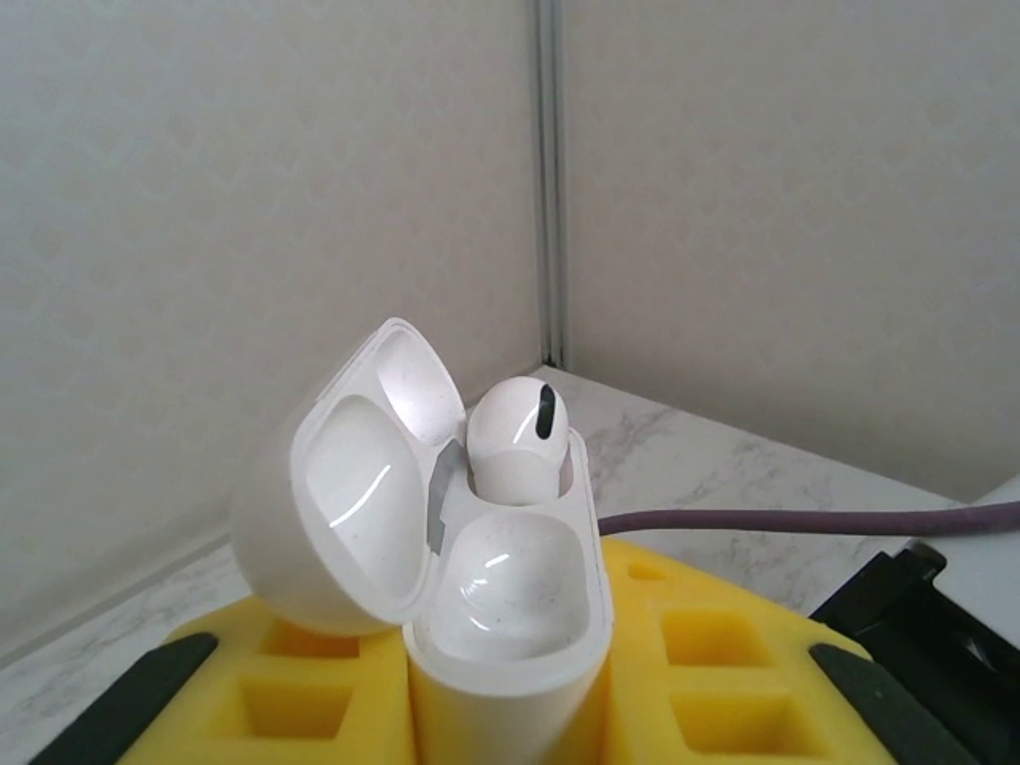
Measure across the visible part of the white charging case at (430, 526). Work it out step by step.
Actual span: about 4.0 cm
Endpoints: (305, 404), (592, 685)
Span in the image = sqrt((592 - 305)^2 + (685 - 404)^2) = 402 px
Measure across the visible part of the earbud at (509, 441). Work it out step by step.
Actual span: about 1.5 cm
Endpoints: (467, 441), (566, 441)
Span in the image = 566 - 467 = 99 px
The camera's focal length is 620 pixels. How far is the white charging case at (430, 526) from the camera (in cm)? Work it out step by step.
Depth = focal length * actual span / span in the image = 620 * 4.0 / 402 = 6.2 cm
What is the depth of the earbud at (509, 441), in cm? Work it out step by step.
Depth = focal length * actual span / span in the image = 620 * 1.5 / 99 = 9.4 cm
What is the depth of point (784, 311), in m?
0.774
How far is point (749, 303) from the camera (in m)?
0.802
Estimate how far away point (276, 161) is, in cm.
62.0
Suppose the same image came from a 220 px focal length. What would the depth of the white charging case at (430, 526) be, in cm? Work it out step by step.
Depth = focal length * actual span / span in the image = 220 * 4.0 / 402 = 2.2 cm
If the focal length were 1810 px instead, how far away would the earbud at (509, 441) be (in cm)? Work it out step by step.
Depth = focal length * actual span / span in the image = 1810 * 1.5 / 99 = 27.4 cm
